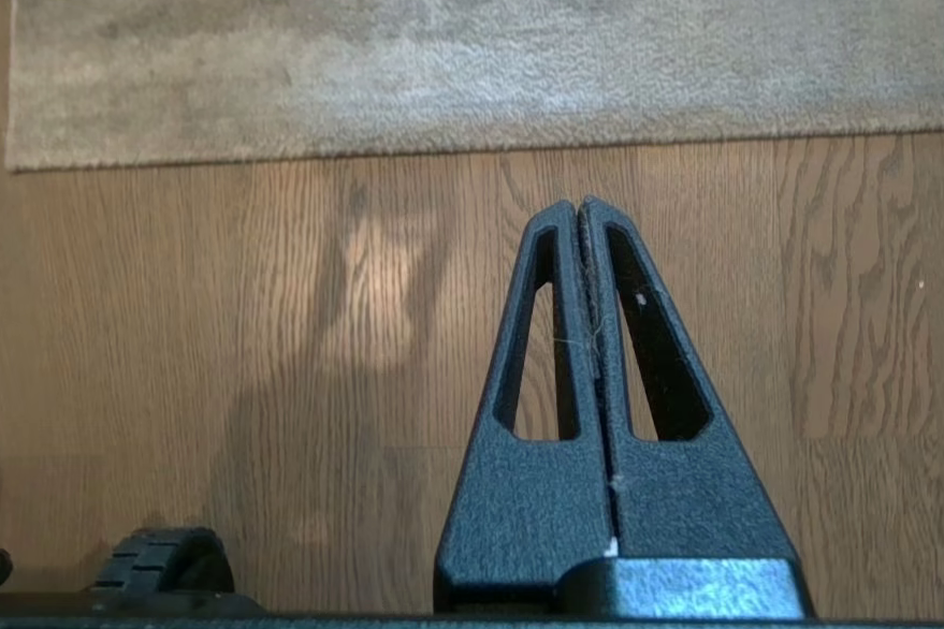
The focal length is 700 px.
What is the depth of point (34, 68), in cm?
67.3
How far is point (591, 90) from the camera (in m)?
0.64
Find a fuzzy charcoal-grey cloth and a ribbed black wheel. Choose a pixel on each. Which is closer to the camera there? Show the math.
Fuzzy charcoal-grey cloth: pixel (278, 8), depth ≈ 66.3 cm
Ribbed black wheel: pixel (163, 560), depth ≈ 52.8 cm
Depths: 52.8 < 66.3
Closer: ribbed black wheel
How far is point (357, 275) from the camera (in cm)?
64.6
